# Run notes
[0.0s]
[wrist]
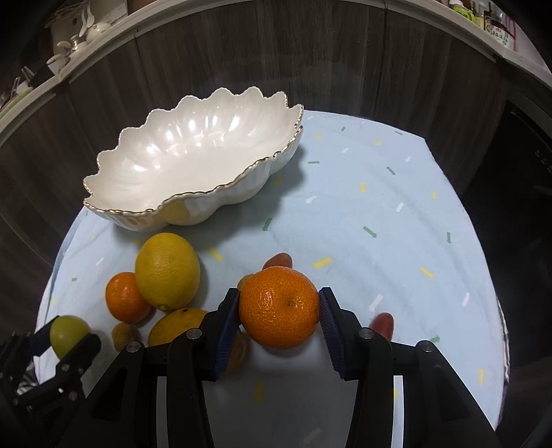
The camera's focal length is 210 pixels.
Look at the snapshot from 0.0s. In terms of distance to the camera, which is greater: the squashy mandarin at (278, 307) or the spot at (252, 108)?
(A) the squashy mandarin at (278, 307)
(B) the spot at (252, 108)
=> B
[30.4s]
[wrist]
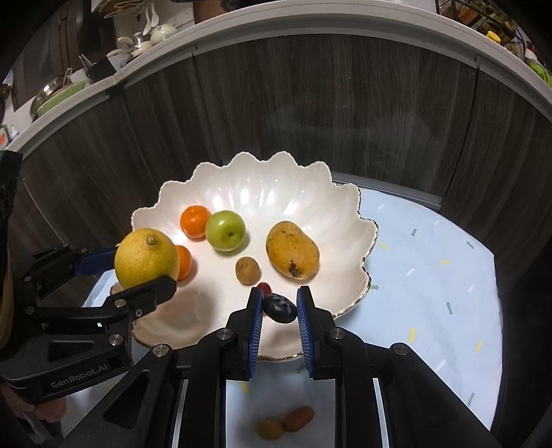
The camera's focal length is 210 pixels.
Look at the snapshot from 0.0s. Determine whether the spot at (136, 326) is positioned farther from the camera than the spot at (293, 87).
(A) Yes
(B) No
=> B
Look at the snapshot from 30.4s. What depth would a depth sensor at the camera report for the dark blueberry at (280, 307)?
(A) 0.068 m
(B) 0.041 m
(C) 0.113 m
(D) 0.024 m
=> C
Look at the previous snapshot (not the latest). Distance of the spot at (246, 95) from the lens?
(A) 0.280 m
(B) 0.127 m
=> A
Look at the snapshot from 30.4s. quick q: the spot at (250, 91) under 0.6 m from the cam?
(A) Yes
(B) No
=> A
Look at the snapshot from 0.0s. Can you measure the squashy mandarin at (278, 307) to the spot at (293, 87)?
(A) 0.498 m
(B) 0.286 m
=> A
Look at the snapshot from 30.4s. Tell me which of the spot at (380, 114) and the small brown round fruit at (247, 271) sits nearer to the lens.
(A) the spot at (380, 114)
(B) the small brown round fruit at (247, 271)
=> B
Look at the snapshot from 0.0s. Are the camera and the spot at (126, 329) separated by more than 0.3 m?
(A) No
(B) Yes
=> A
